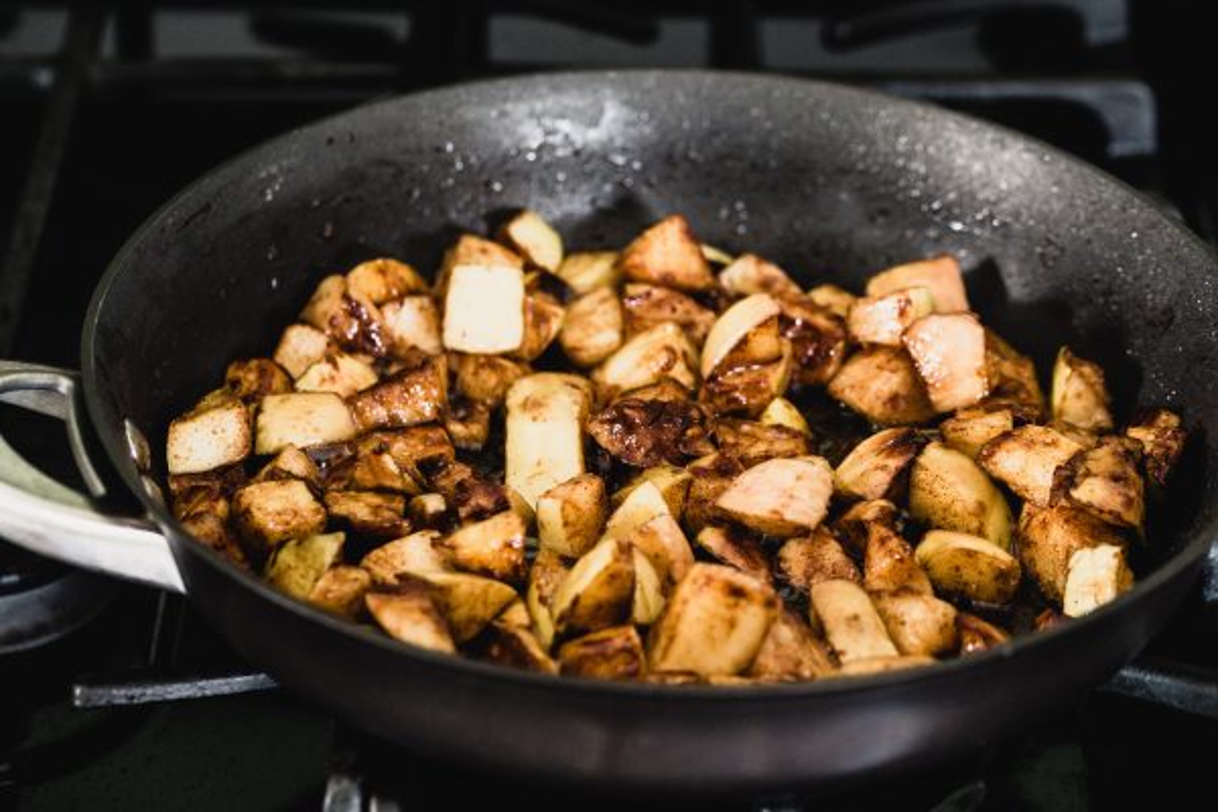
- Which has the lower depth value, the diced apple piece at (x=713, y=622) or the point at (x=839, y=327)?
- the diced apple piece at (x=713, y=622)
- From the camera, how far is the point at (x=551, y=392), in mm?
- 583 mm
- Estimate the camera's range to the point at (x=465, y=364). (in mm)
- 609 mm
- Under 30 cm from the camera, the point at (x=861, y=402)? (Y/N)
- N
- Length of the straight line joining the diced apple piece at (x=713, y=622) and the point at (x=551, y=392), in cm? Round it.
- 13 cm
